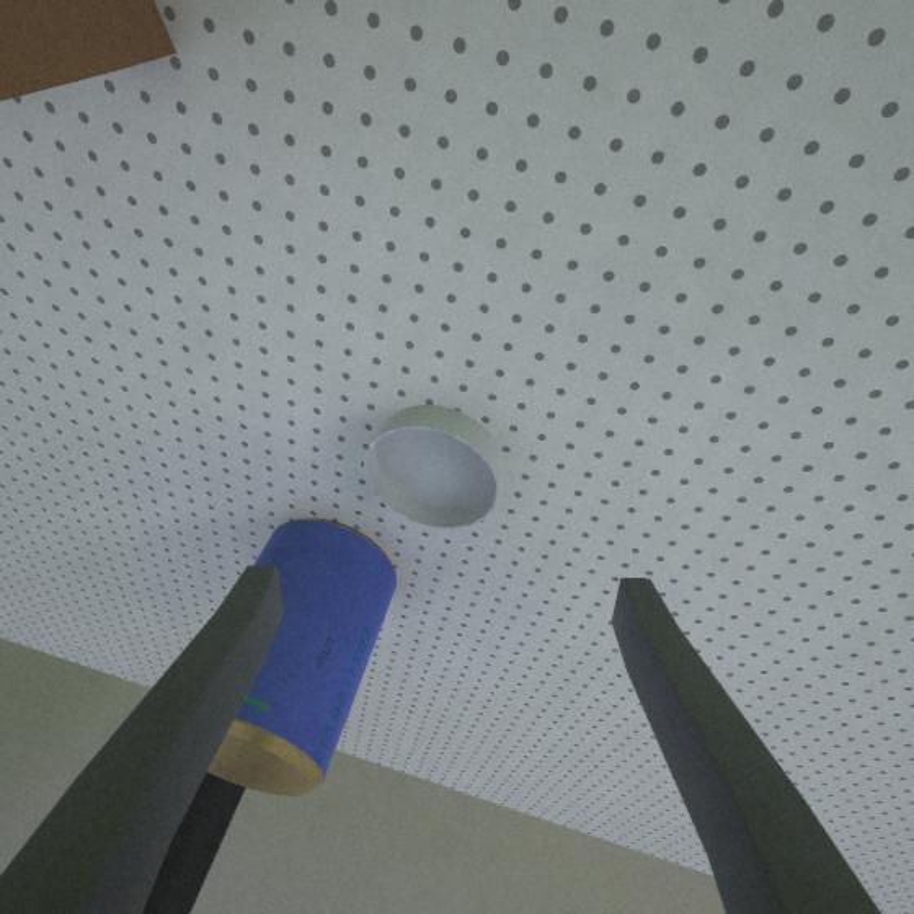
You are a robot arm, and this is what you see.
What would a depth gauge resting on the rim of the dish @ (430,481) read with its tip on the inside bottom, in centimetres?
1.1

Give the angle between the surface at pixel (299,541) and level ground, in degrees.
90

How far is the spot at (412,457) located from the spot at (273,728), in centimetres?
12.0

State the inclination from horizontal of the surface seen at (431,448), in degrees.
0

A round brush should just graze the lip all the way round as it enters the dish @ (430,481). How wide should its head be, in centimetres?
5.6

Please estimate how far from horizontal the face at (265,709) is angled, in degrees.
90

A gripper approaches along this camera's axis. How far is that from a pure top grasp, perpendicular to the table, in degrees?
44

